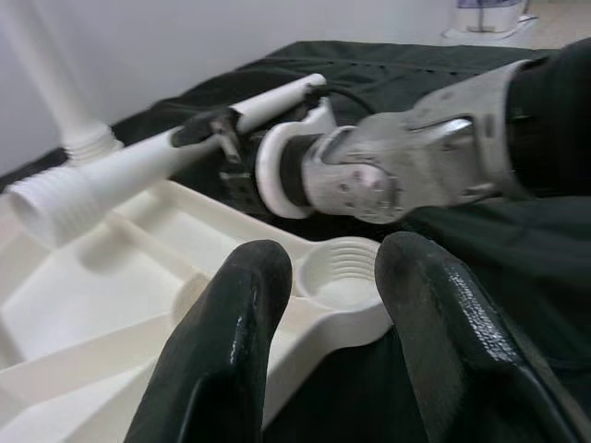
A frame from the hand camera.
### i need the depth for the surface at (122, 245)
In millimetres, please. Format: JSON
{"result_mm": 308}

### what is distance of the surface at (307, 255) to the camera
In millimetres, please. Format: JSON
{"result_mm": 233}

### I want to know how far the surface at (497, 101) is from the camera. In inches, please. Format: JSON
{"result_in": 6.1}

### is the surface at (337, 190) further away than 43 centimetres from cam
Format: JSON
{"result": false}

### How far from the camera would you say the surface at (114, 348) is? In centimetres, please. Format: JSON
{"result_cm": 21.9}

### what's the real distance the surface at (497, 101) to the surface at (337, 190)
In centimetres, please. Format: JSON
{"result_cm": 9.5}

